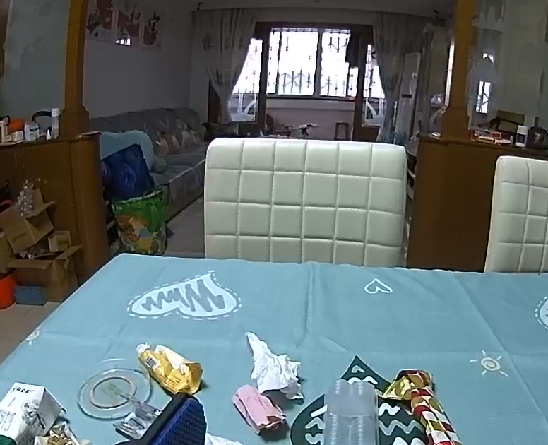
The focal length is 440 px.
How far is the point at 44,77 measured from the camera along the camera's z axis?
253.8cm

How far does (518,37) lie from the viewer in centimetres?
223.7

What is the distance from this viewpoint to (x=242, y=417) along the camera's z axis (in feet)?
1.26

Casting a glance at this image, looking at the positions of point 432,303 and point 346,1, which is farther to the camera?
point 346,1

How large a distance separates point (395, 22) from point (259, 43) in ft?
5.64

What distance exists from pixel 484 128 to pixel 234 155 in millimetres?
1810

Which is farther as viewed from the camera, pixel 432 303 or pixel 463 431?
pixel 432 303

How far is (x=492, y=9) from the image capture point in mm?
2256

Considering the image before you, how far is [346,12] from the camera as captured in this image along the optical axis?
5116 mm

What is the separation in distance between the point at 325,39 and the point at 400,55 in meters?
0.95

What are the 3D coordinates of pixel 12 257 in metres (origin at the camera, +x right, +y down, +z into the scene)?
(-1.534, 0.138, 2.184)

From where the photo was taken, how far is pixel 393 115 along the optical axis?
522.8 cm

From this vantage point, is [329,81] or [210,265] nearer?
[210,265]

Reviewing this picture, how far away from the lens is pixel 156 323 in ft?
1.83

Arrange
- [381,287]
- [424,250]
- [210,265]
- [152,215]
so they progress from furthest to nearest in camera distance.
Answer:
[152,215] > [424,250] > [210,265] > [381,287]

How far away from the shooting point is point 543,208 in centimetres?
78.9

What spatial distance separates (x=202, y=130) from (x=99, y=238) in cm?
343.5

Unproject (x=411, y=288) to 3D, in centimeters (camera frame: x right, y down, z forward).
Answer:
(21.0, 10.1, 64.1)

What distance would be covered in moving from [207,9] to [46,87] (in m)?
3.52

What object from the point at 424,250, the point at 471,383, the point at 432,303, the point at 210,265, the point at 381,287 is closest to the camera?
the point at 471,383

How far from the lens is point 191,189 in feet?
12.94

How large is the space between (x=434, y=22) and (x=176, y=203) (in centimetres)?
389.3

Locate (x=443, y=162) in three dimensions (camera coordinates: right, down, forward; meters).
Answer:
(0.786, -0.300, 1.936)
